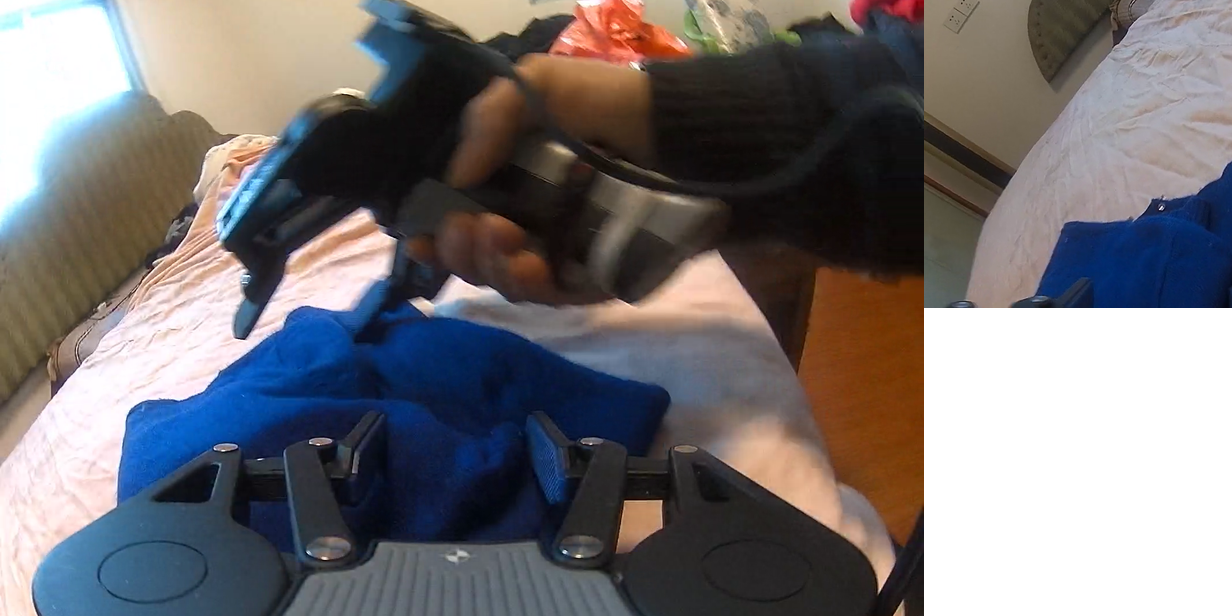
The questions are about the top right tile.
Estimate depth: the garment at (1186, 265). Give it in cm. around 14.1 cm
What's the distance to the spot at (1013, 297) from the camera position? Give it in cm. around 41.4 cm
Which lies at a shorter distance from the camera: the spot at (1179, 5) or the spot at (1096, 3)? the spot at (1179, 5)
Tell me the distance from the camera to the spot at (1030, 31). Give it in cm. around 147.4 cm
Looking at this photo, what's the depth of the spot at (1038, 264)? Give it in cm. around 40.4 cm
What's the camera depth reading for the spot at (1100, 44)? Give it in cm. around 153.9 cm
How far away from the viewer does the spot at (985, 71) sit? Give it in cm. around 154.9 cm
